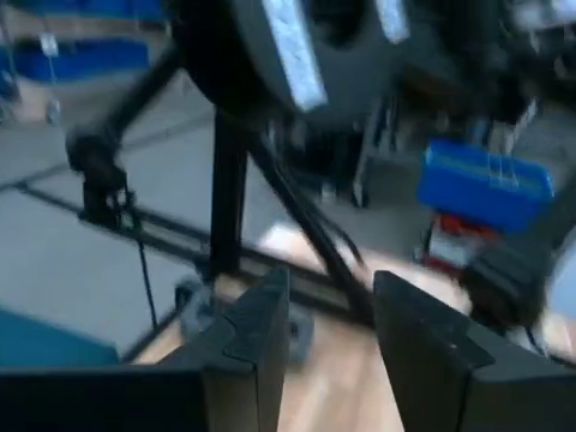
### What is the distance between the camera and the spot at pixel <264, 282>?
Options: 5.0 cm | 1.4 cm | 9.4 cm | 2.7 cm
9.4 cm

### what depth is the spot at pixel <379, 395> at
Options: 42.5 cm | 5.4 cm | 21.4 cm | 10.7 cm
42.5 cm

### Tell me how far into the scene the spot at pixel <89, 71> sits, measured from the camera.
Options: 209.8 cm | 129.7 cm | 339.4 cm
339.4 cm

### Camera distance of the spot at pixel <201, 264>?
Options: 57.5 cm | 90.6 cm
57.5 cm

### What's the depth of the spot at pixel <406, 185> in this frame?
Options: 284.7 cm | 536.1 cm | 1900.8 cm | 1009.5 cm
284.7 cm

### In the actual world, the spot at pixel <406, 185> is how far from the spot at pixel <264, 282>?
Options: 191.8 cm | 126.9 cm | 290.1 cm
290.1 cm

### From this vantage point, how far off is the spot at pixel <403, 198>?
Options: 820.0 cm | 266.4 cm | 467.4 cm | 151.9 cm
266.4 cm

